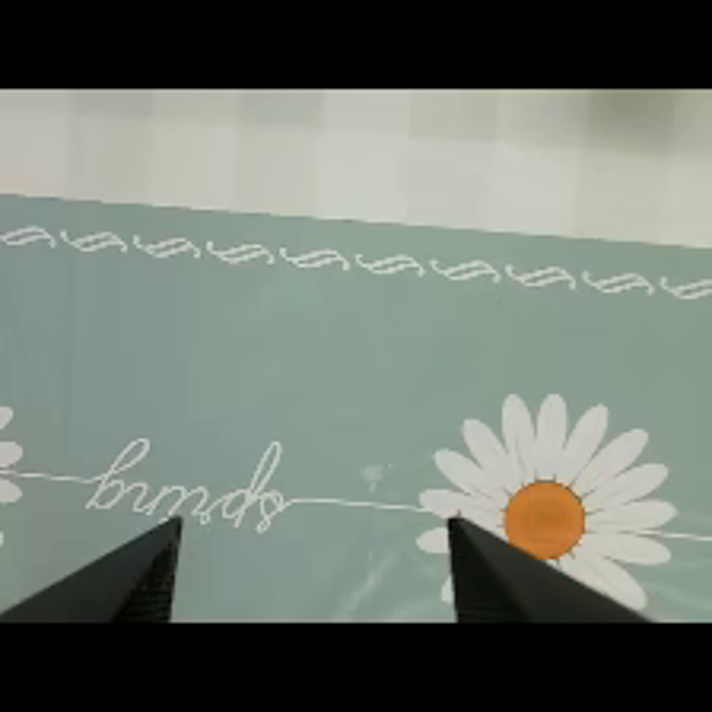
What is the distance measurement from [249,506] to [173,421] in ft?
0.187

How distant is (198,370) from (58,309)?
0.256 feet

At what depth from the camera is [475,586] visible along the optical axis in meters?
0.173

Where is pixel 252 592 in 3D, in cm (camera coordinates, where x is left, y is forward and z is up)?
(2.8, 36.6, -9.9)

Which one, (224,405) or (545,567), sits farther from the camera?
(224,405)

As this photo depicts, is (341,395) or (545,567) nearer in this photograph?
(545,567)

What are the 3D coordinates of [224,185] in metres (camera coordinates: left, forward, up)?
(0.041, 0.354, 0.102)

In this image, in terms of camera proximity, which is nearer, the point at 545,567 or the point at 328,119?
the point at 545,567

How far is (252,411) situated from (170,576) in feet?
0.596

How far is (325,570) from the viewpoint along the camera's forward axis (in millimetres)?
363

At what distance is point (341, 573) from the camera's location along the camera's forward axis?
1.192 ft

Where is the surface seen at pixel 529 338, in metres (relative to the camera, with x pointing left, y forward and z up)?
(-0.106, 0.352, 0.028)

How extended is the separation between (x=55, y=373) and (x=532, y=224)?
0.808ft

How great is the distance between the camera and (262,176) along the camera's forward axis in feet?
1.160

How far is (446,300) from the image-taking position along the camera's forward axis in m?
0.353

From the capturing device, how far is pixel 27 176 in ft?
1.187

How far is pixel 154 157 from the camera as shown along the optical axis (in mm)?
355

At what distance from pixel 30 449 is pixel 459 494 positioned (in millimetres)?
215

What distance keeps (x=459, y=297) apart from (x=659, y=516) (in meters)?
0.144

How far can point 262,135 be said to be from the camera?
352mm

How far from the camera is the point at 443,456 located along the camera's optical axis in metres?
0.357
